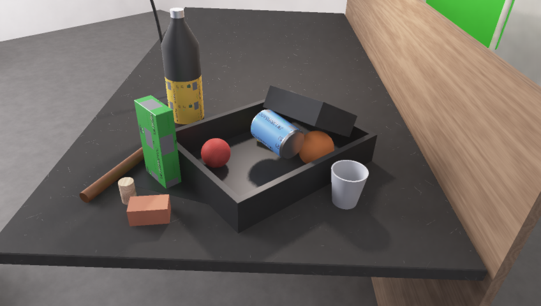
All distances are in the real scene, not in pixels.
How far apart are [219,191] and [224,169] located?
165mm

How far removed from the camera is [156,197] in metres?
0.754

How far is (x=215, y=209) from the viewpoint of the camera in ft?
2.547

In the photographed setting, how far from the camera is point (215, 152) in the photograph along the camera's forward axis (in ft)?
2.811

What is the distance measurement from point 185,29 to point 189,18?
1154mm

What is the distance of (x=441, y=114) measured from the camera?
2.963 ft

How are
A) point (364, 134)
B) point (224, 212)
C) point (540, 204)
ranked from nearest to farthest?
point (540, 204), point (224, 212), point (364, 134)

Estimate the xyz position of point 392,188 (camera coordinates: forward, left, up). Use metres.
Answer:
(0.863, -0.271, -0.079)

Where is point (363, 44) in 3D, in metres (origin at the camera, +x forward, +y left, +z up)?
(1.694, -0.407, 0.471)

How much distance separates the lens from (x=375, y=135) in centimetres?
90.5

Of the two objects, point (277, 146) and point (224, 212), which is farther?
point (277, 146)

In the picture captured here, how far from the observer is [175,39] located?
879 mm

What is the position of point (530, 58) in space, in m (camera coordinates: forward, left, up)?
(2.375, -1.586, 0.578)

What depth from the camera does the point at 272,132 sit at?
84.6 centimetres

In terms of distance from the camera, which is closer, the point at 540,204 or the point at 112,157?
the point at 540,204

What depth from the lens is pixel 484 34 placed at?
186.8cm

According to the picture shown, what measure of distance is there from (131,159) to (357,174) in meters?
0.500

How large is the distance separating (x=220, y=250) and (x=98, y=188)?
0.299m

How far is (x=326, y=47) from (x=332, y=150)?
89.0 centimetres

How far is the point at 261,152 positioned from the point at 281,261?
34.1cm

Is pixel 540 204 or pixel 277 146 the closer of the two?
pixel 540 204

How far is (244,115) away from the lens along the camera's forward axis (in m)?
1.006

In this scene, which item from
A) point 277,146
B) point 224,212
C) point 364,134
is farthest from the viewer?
point 364,134
